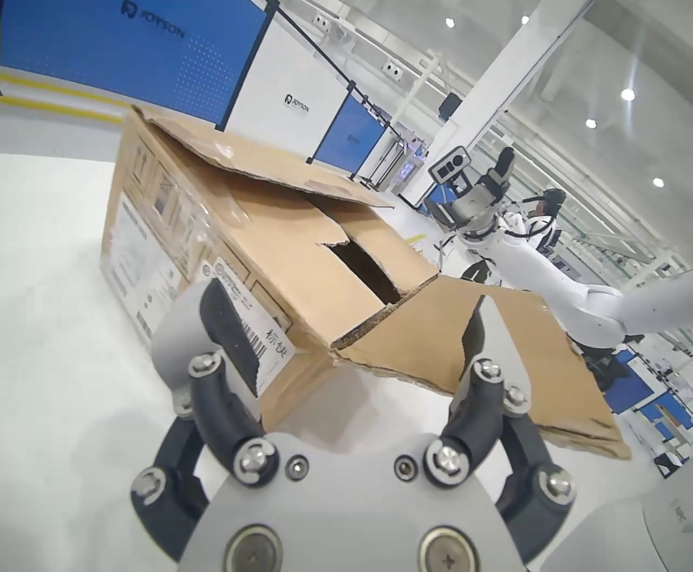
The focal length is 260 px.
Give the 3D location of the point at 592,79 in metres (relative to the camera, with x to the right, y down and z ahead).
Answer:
(5.264, -4.591, 5.095)

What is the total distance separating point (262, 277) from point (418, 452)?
0.380ft

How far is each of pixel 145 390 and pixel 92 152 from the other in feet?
5.606

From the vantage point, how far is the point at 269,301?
147mm

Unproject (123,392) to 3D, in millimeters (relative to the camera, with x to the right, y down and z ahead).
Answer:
(-184, 85, 195)

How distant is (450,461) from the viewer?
60 millimetres

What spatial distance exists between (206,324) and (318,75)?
3.245m

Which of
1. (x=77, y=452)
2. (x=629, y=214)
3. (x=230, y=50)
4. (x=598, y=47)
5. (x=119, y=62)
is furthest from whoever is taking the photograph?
(x=629, y=214)

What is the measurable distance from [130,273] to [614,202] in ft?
30.434

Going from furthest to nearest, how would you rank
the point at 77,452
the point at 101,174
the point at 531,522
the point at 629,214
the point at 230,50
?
the point at 629,214 > the point at 230,50 > the point at 101,174 > the point at 77,452 > the point at 531,522

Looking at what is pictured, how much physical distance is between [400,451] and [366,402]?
0.308 meters

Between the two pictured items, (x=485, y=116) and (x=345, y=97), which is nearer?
(x=345, y=97)

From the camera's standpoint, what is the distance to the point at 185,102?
6.144 ft

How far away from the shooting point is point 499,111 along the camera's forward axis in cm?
560.7

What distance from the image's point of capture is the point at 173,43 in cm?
153.3

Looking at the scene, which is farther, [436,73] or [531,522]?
[436,73]

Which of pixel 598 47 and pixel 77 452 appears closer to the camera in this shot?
pixel 77 452

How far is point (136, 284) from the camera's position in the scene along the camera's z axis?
21.6cm

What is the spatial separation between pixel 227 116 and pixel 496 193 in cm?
261.2

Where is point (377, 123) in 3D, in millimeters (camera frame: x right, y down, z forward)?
(356, -2532, 3966)

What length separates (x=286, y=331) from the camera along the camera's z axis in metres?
0.147

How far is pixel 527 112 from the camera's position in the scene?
6370 mm

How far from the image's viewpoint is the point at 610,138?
18.442ft
